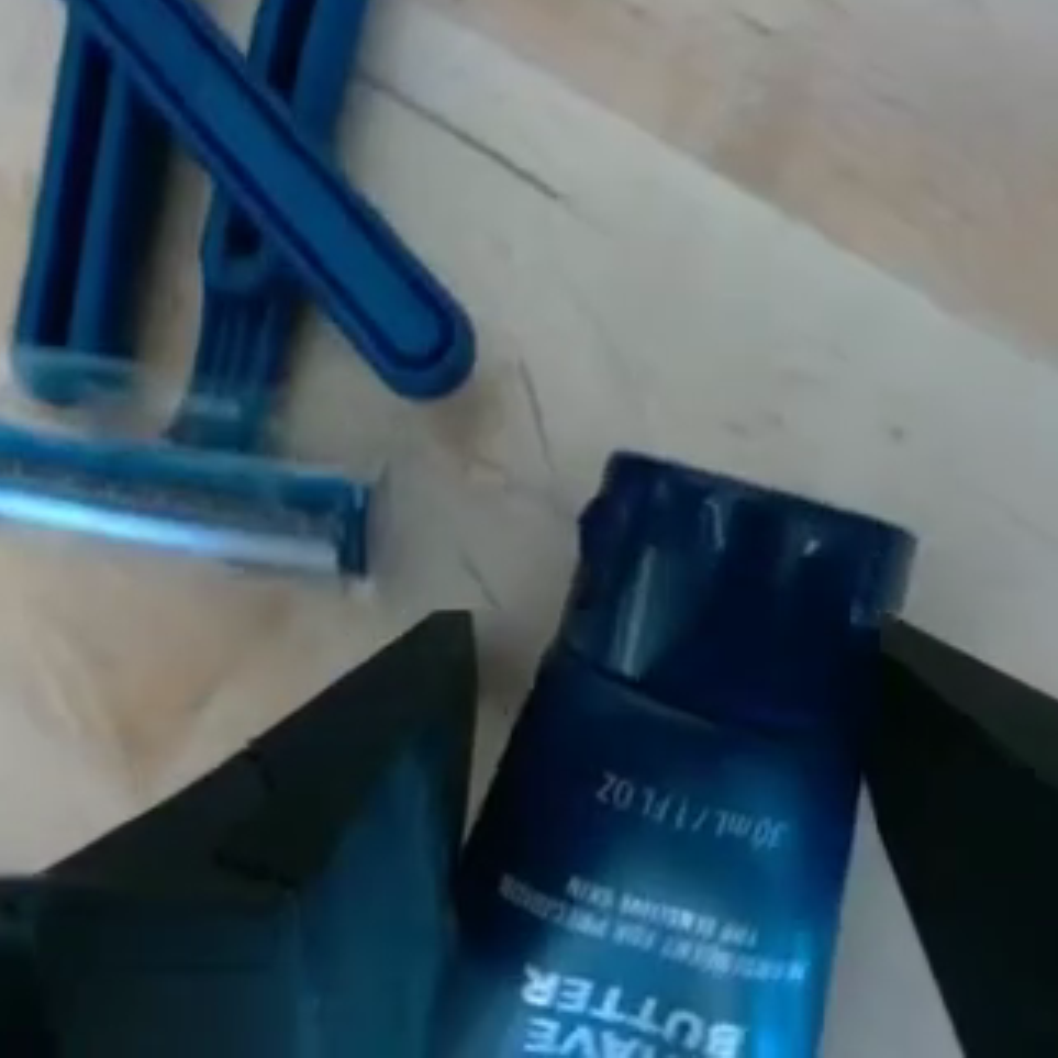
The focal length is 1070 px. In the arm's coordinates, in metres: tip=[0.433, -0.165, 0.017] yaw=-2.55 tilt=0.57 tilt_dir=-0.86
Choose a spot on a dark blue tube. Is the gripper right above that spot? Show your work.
Dark blue tube: at (650, 878)
Where the gripper would land: (667, 660)
Gap right in the picture ≈ -0.001 m
Gap up in the picture ≈ -0.018 m
Picture right, in the arm's axes = (cos(yaw), sin(yaw)) = (cos(-2.55), sin(-2.55)) = (-0.830, -0.558)
Picture up, in the arm's axes = (-sin(yaw), cos(yaw)) = (0.558, -0.830)
Move = gap right · picture right + gap up · picture up = -0.001 · (-0.830, -0.558) + (-0.018) · (0.558, -0.830) = (-0.009, 0.015) m
Target = tip + move = (0.433, -0.165) + (-0.009, 0.015) = (0.424, -0.150) m
Length of the move = √((-0.009)² + 0.015²) = 0.017 m
Lined up (within 0.02 m)? 0.017 < 0.02, so yes
